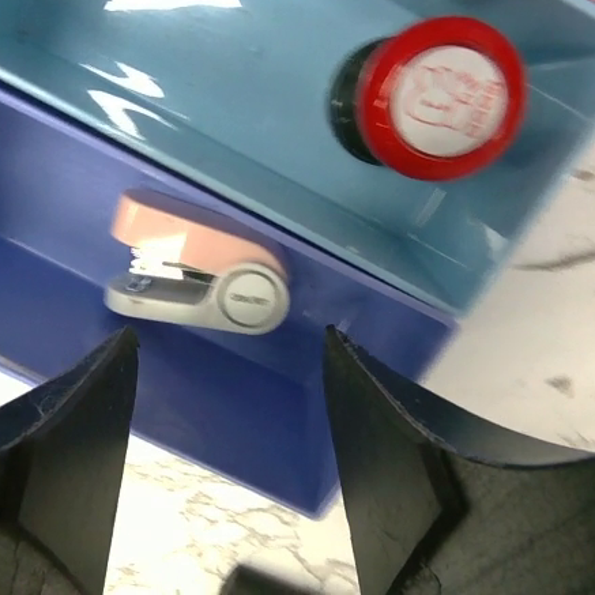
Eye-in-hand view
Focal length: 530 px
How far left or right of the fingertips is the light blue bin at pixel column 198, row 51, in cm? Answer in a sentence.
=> Measured sideways from the fingers, the position of the light blue bin at pixel column 198, row 51 is 1.1 centimeters to the left.
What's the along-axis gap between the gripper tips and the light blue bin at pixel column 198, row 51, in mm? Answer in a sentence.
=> Counting only the direction the gripper points, the light blue bin at pixel column 198, row 51 is ahead of the jaw tips by 101 millimeters.
